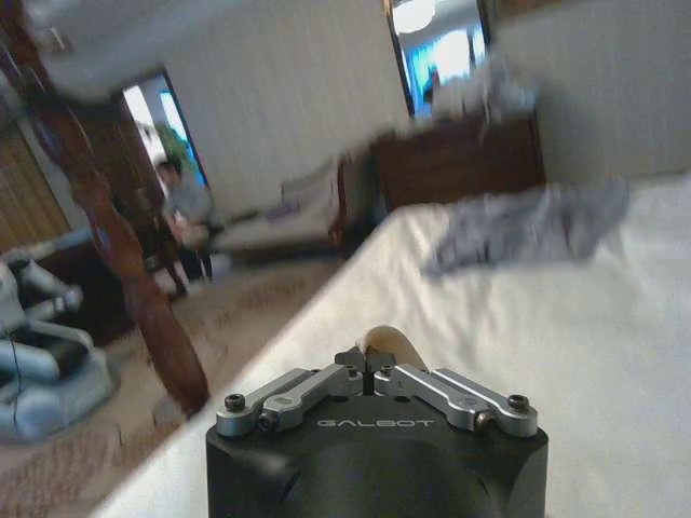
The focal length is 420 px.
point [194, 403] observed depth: 1.00 metres
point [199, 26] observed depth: 3.78 metres
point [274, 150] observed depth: 3.96 metres
